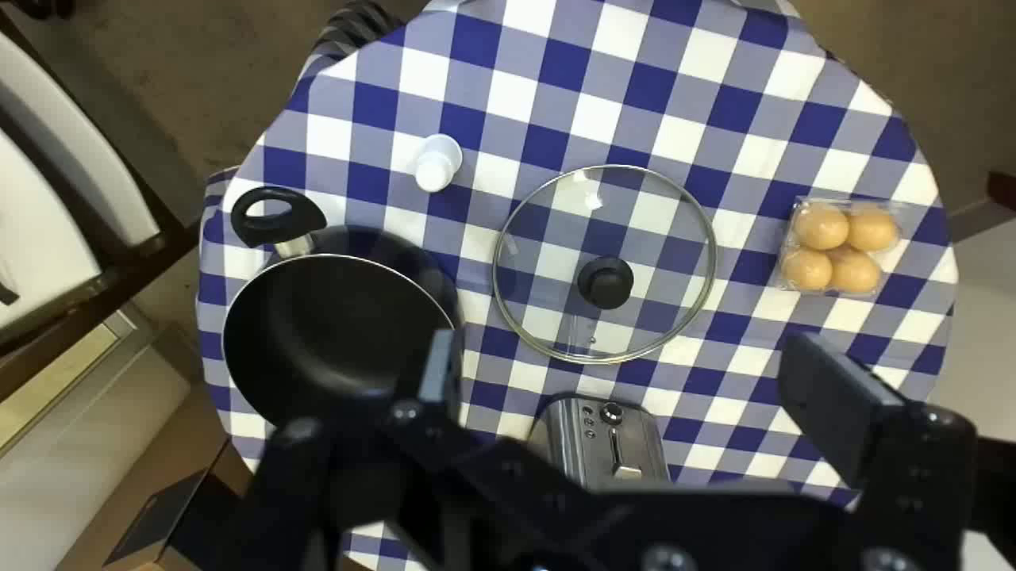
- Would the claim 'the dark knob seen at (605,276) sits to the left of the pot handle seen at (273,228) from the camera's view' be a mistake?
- Yes.
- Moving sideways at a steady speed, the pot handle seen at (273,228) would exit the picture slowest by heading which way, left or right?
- Right.
